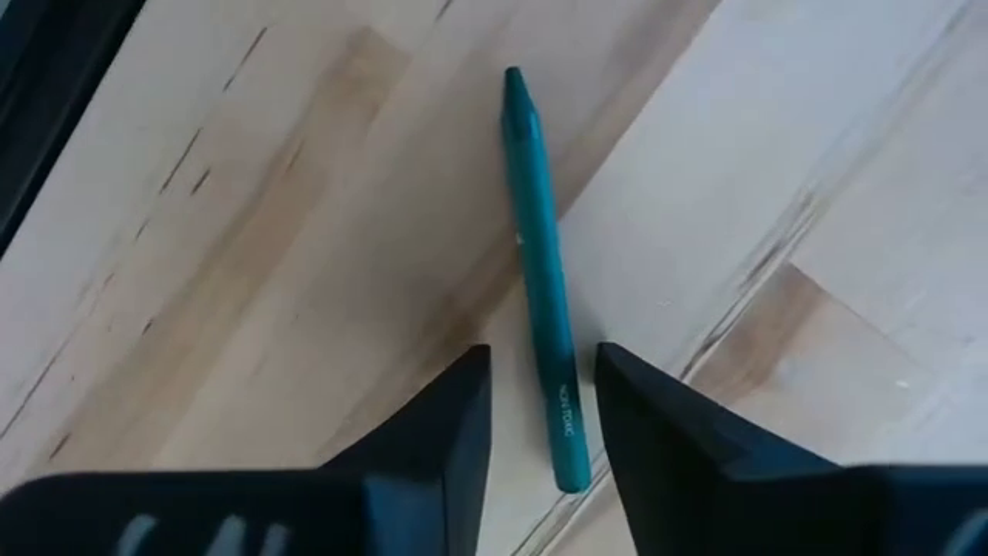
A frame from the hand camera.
| max dimension of the teal crayon (inches) | 3.3 |
